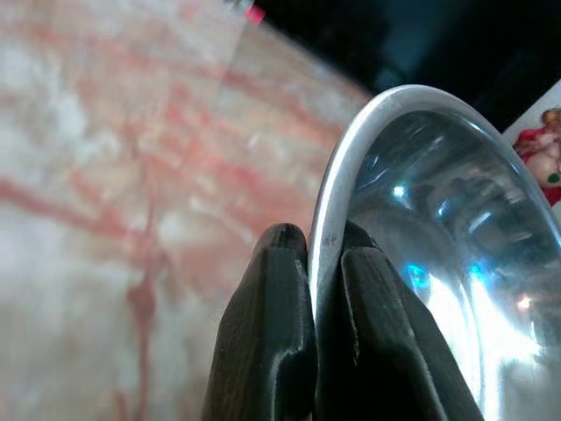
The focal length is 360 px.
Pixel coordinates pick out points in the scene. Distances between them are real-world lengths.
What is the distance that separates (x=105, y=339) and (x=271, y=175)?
0.197 metres

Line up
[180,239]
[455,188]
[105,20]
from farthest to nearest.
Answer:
1. [105,20]
2. [180,239]
3. [455,188]

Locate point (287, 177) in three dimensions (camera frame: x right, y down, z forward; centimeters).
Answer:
(0.3, -3.0, 32.9)

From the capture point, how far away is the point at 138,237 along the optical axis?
19.5 centimetres

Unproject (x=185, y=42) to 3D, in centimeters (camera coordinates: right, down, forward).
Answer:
(-11.9, -20.1, 42.6)

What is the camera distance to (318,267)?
0.239 ft

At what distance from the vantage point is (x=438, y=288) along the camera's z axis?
16.2 centimetres

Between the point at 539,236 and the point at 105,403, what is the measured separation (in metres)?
0.196

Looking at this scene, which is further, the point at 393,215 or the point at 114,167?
the point at 114,167

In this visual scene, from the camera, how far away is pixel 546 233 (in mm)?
161

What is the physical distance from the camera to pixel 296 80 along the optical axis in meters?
0.575

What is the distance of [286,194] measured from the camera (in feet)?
1.005

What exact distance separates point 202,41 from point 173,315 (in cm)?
39.8

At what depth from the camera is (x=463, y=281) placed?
0.168 metres

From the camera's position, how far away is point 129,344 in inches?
6.02

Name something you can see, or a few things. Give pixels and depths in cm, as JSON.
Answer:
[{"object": "bowl", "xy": [437, 264], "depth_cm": 16.4}]

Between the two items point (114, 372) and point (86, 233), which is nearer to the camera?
point (114, 372)

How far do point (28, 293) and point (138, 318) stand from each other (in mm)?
45
